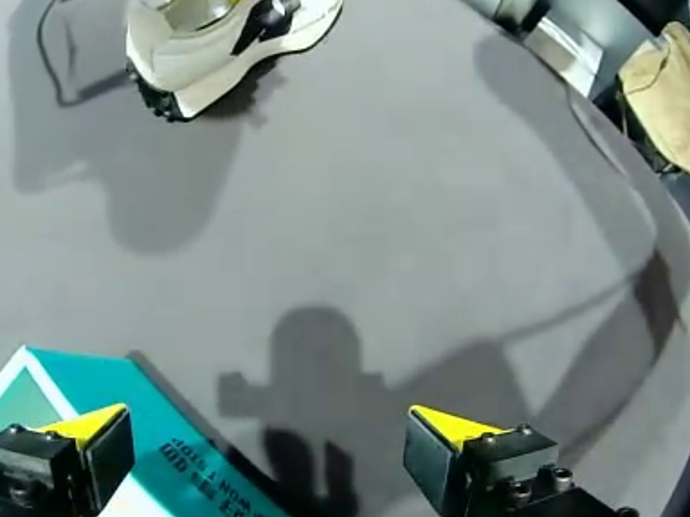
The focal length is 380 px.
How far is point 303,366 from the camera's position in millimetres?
288

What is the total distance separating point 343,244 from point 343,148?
0.095 metres

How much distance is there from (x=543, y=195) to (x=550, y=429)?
0.776 feet

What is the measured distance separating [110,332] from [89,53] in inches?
14.16

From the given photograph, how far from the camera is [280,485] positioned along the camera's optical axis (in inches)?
10.15

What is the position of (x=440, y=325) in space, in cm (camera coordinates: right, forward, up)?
(8.2, 31.3, -5.5)

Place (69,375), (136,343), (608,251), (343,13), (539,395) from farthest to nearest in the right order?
(343,13) > (608,251) > (539,395) > (136,343) > (69,375)

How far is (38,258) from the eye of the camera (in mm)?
275

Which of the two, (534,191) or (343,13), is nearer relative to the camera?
(534,191)

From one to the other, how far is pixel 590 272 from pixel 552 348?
0.332 feet

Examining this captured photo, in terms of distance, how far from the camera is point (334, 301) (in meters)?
0.306

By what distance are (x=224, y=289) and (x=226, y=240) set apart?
42 mm

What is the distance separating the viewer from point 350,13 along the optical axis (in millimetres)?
410

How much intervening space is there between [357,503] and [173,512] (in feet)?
0.588

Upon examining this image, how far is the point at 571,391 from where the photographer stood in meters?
0.315

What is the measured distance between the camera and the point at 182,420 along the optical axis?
0.252m

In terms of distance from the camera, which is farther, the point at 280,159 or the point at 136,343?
the point at 280,159

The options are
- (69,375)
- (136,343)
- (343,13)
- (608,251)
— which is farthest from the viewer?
(343,13)

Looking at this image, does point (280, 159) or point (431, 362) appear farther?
point (280, 159)

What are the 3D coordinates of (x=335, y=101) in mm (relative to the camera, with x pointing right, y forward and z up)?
(-5, 363, 158)

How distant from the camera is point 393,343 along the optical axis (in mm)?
303

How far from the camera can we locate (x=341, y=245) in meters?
0.320

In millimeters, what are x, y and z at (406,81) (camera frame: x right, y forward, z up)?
(72, 385, 193)
